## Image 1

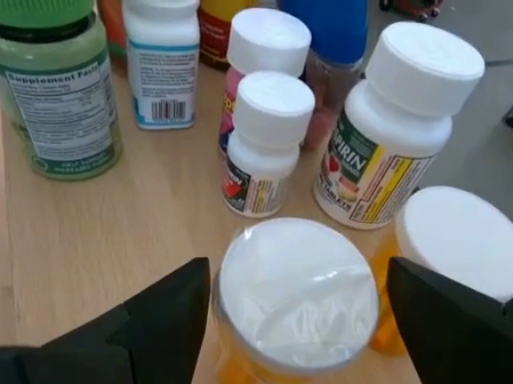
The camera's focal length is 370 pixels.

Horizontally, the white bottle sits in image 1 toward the left.
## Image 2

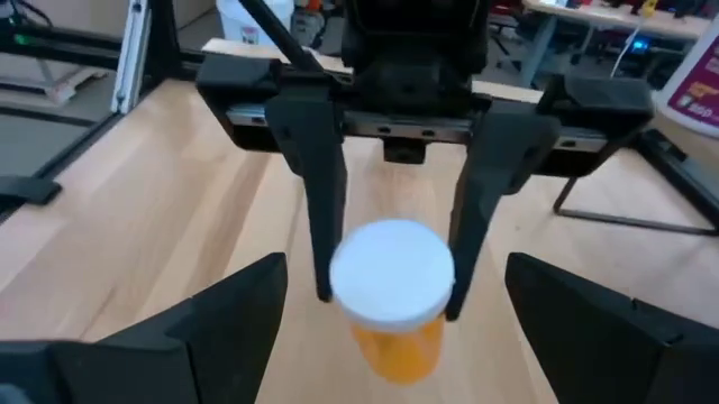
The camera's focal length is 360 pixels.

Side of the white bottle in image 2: right.
